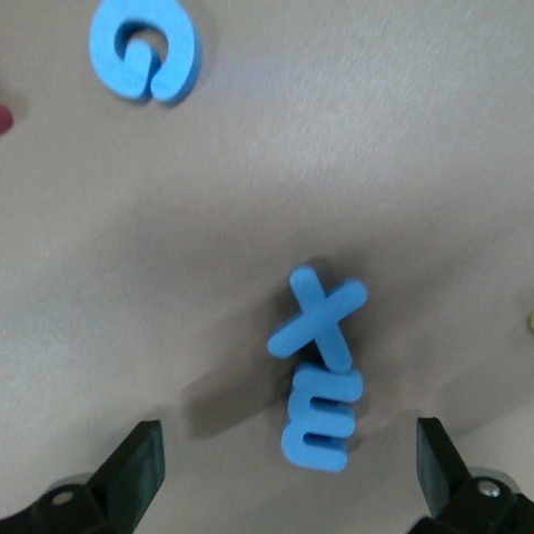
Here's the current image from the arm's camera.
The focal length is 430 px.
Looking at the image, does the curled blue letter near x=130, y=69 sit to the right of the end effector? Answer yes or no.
no

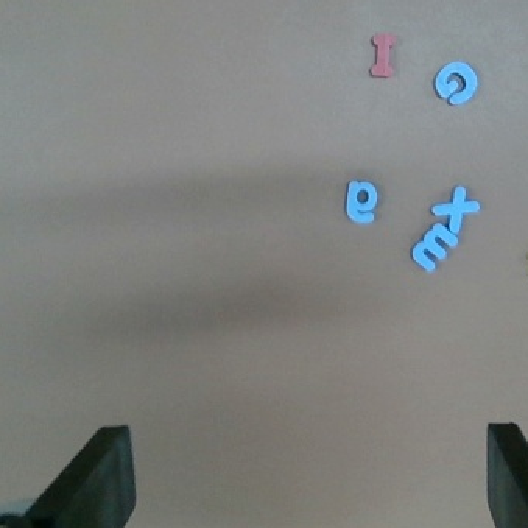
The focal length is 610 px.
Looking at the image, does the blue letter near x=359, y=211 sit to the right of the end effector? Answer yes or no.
yes

